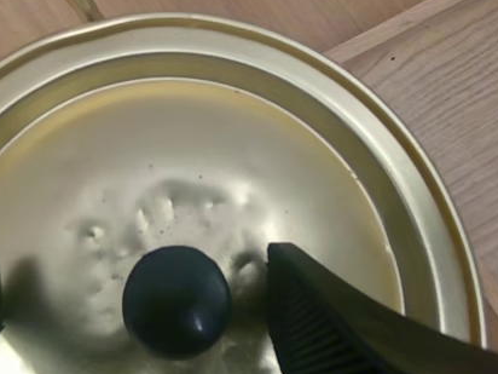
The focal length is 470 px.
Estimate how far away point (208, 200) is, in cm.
13.4
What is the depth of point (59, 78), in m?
0.143
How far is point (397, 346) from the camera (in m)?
0.064
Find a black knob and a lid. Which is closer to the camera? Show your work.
Black knob: at (174, 301), depth ≈ 10.1 cm
Lid: at (271, 136), depth ≈ 14.6 cm
Compare the depths: 10.1 < 14.6
Closer to the camera: black knob
